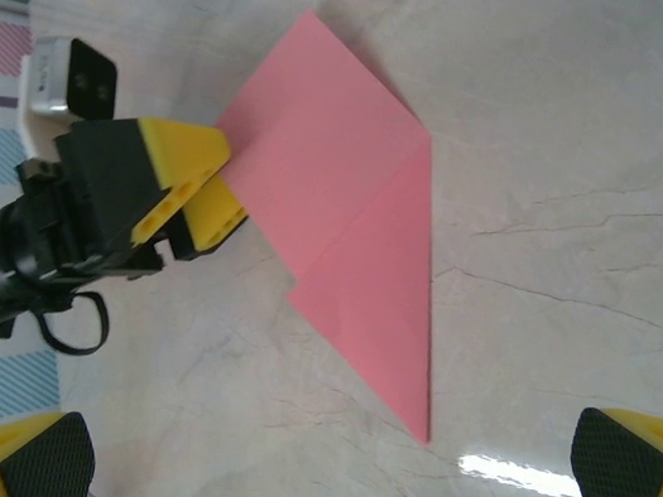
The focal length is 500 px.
The distance between the lens and the spot at pixel column 173, row 111 is 0.388 metres.
The distance between the lens and the spot at pixel column 154, row 96 is 0.413 metres.
The distance between the lens and the spot at pixel column 424, row 297 is 0.212 metres.
The distance between the lens and the spot at pixel column 66, row 481 is 0.085 metres.
The distance between the lens and the spot at pixel column 280, row 334 is 0.296 metres.
The distance between the lens and the spot at pixel column 155, row 377 is 0.442 metres.
The z-distance from the camera to the spot at pixel column 43, row 27 is 0.692 metres.
